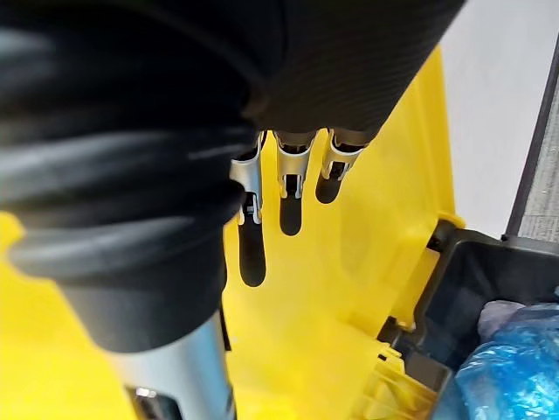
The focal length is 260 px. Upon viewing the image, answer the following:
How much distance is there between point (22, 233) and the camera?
11.8cm

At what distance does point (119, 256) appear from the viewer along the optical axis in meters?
0.046

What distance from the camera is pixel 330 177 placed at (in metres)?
0.143

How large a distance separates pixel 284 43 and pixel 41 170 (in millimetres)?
47

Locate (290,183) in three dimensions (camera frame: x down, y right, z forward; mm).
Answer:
(-21, 10, 147)

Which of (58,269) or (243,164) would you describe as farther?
(243,164)

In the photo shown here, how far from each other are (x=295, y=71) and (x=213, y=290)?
0.170 feet

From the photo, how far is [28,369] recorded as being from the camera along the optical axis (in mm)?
133

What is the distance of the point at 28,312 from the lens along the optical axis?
0.424ft

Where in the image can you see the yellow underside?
(366, 253)

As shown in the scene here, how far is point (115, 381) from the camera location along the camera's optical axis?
0.152 meters

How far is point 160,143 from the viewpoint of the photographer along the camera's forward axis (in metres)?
0.043

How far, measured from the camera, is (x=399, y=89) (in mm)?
71

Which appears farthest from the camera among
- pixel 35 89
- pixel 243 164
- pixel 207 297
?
pixel 243 164

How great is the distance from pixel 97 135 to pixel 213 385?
0.199 ft

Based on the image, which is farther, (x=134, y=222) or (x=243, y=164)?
(x=243, y=164)

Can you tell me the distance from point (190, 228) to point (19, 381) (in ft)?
0.535

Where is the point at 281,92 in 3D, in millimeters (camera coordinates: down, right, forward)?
(-30, 2, 63)
